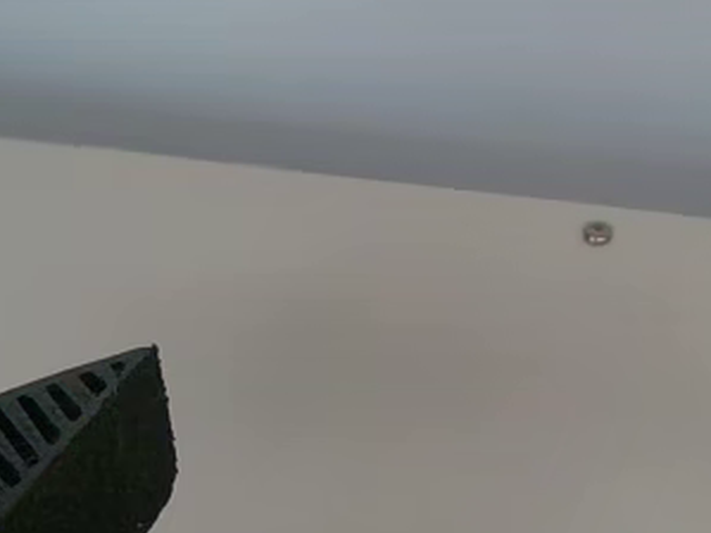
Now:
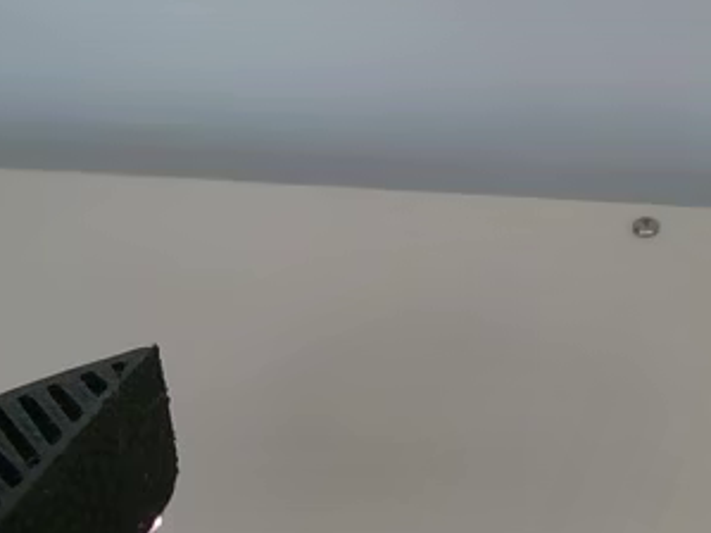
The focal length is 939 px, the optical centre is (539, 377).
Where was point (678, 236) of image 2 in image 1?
[635, 246]
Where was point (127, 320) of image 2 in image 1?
[32, 318]
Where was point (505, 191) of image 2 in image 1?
[455, 177]
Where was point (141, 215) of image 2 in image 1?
[55, 195]
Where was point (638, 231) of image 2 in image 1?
[589, 238]
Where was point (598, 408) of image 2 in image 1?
[533, 445]
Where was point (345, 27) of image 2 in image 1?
out of view
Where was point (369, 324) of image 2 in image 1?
[293, 336]
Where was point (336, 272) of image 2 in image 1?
[261, 272]
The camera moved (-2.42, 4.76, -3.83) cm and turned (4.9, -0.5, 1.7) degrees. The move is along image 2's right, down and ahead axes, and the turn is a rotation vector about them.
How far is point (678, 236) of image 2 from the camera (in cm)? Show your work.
Same point in image 1: (635, 246)
Lens distortion: small
Without the rotation = (635, 246) rotated by (-4.9, 0.5, -1.7) degrees = (640, 324)
Disparity in y = 324 - 236 = 88 px
Pixels from centre = 324 - 377 = -53 px
Depth = (focal length * move down - pixels from centre * move ahead) / disparity = (939 * 4.76 - (-53) * (-3.83)) / 88 = (4469.64 - 202.99) / 88 = 4266.65 / 88 = 48.5 cm
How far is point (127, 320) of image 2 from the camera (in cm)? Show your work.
Same point in image 1: (32, 318)
Lens distortion: small
Without the rotation = (32, 318) rotated by (-4.9, 0.5, -1.7) degrees = (43, 413)
Disparity in y = 413 - 320 = 93 px
Pixels from centre = 413 - 377 = 36 px
Depth = (focal length * move down - pixels from centre * move ahead) / disparity = (939 * 4.76 - 36 * (-3.83)) / 93 = (4469.64 - (-137.88)) / 93 = 4607.52 / 93 = 49.5 cm
